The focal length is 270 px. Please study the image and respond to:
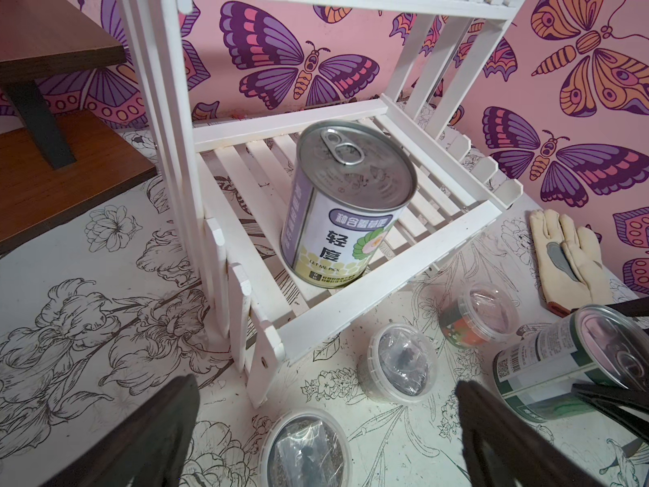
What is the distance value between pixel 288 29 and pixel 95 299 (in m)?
0.467

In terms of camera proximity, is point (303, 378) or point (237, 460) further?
point (303, 378)

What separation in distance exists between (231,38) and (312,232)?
41.4 cm

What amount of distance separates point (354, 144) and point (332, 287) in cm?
9.6

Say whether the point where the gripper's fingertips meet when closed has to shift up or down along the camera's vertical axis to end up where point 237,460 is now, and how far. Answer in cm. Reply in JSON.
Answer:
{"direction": "down", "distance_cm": 12.9}

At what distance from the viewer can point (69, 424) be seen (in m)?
0.229

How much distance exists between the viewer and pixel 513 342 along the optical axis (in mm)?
380

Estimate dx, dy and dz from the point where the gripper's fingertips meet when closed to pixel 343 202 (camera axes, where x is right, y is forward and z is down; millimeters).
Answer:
(9, 46, -69)

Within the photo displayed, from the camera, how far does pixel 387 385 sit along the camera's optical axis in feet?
0.799

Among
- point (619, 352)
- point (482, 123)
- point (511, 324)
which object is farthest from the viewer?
point (482, 123)

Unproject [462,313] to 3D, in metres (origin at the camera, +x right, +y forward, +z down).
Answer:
(0.161, 0.318, 0.076)

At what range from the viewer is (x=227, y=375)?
10.83 inches

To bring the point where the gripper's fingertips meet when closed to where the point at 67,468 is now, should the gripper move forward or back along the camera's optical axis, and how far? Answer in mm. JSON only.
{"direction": "back", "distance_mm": 36}

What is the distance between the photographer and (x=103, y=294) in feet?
0.941

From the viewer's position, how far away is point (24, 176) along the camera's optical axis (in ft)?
1.044

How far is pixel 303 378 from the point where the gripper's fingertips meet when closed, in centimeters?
21.4

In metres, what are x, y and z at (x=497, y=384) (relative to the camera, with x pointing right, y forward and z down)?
(0.203, 0.320, 0.154)

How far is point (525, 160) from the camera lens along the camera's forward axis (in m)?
0.630

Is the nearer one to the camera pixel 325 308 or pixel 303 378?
pixel 325 308

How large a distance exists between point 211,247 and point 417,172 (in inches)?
9.22

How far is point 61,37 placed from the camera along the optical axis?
23.9 centimetres

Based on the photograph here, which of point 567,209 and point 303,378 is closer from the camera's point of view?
point 303,378

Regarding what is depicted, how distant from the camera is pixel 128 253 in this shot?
31.6 centimetres

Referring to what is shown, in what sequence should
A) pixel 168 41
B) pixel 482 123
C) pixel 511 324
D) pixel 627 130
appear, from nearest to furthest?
pixel 168 41
pixel 511 324
pixel 627 130
pixel 482 123

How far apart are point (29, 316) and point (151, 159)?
224 millimetres

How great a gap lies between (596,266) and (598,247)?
0.203 feet

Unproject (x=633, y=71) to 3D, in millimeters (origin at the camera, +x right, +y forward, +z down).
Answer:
(531, 458, -277)
